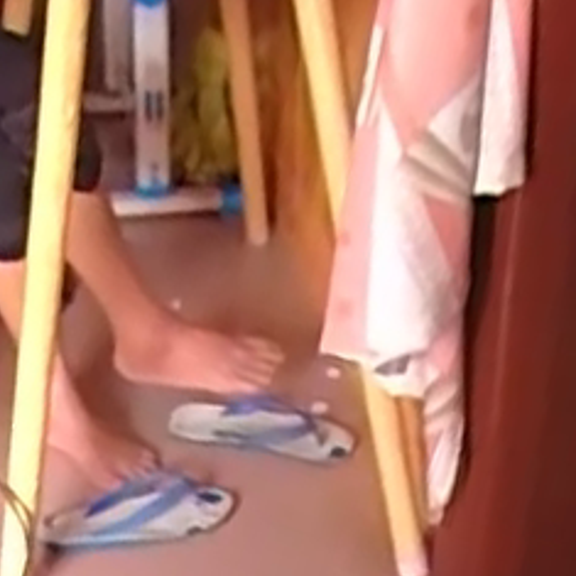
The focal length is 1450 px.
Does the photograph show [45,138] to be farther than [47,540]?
No

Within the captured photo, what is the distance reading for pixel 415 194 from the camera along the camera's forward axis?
4.237 feet

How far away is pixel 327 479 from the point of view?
6.132 ft

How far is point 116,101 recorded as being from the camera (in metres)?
2.731

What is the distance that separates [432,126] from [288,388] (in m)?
0.818

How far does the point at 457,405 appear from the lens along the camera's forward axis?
145.7 cm

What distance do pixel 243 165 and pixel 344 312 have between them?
1.030 metres

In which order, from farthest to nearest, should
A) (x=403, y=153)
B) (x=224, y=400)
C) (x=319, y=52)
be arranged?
(x=224, y=400) > (x=319, y=52) > (x=403, y=153)

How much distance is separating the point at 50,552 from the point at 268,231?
0.928 metres

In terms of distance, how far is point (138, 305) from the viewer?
6.137 ft

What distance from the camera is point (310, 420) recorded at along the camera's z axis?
1959 millimetres

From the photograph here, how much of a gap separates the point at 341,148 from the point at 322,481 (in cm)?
51.3

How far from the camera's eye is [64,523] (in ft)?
5.767

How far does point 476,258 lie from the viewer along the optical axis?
135.6cm

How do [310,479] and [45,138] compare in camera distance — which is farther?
[310,479]

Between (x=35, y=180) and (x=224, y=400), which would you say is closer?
(x=35, y=180)

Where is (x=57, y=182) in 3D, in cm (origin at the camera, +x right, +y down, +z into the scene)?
(-25.0, -11.4, 158.1)

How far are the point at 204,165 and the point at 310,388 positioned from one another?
0.656m

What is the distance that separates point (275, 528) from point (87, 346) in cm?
36.0

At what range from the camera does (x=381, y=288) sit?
4.438 ft

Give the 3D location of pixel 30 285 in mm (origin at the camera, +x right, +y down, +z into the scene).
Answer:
(-296, -4, 1667)

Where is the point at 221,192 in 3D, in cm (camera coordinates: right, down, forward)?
(-11.5, -16.4, 254.6)

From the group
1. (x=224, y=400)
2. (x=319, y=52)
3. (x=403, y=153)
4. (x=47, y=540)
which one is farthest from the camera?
(x=224, y=400)
